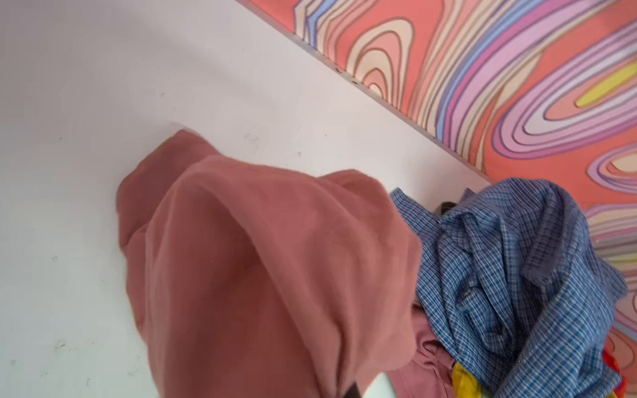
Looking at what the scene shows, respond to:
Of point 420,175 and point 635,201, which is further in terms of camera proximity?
point 635,201

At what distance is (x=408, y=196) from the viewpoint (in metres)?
0.465

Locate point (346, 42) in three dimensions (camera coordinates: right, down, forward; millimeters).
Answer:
(44, -228, 485)

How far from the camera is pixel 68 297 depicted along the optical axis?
23.5 cm

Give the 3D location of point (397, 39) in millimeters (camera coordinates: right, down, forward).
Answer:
(119, -224, 469)

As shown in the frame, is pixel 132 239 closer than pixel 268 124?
Yes

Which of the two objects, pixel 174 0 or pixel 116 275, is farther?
pixel 174 0

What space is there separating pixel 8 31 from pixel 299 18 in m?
0.334

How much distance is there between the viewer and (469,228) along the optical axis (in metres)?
0.384

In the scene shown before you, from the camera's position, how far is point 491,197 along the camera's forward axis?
0.400 metres

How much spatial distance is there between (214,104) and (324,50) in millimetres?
230

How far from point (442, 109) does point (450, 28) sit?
13.8 cm

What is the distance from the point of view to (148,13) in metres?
0.351

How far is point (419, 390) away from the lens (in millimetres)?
350

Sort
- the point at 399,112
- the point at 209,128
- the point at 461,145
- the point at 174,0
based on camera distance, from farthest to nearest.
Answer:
1. the point at 461,145
2. the point at 399,112
3. the point at 174,0
4. the point at 209,128

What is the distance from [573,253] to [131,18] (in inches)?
20.45

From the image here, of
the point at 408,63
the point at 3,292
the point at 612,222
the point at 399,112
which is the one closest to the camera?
the point at 3,292

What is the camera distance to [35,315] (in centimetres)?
22.3

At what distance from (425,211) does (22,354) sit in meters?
0.440

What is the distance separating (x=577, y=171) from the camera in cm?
61.0

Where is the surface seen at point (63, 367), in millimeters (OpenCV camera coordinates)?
(-187, 116, 222)

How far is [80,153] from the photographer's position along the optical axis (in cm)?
27.1

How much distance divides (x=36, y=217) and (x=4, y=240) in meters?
0.024
